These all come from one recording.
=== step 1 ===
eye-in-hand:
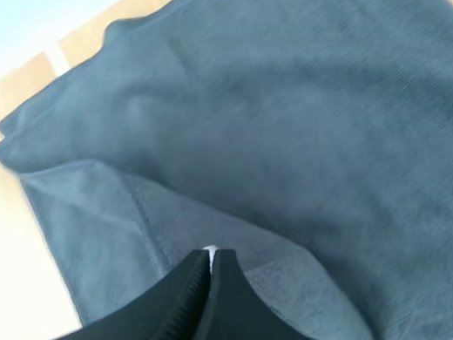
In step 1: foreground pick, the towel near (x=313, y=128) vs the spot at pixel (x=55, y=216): the towel near (x=313, y=128)
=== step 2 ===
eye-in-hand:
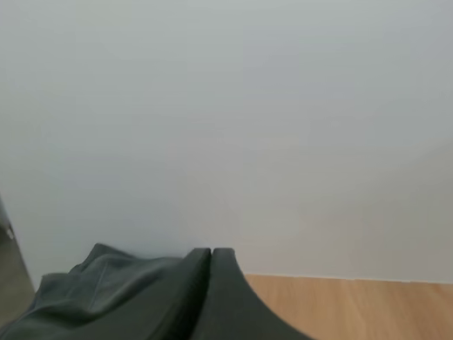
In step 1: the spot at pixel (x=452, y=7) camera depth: 0.238 m
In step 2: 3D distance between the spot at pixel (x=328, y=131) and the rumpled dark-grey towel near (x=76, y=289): 0.416 m
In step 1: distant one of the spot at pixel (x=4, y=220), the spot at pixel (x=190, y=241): the spot at pixel (x=4, y=220)
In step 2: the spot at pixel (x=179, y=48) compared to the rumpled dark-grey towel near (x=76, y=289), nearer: the spot at pixel (x=179, y=48)
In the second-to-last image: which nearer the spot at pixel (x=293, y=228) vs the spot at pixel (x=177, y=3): the spot at pixel (x=293, y=228)
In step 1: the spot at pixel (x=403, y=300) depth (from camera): 0.222 m
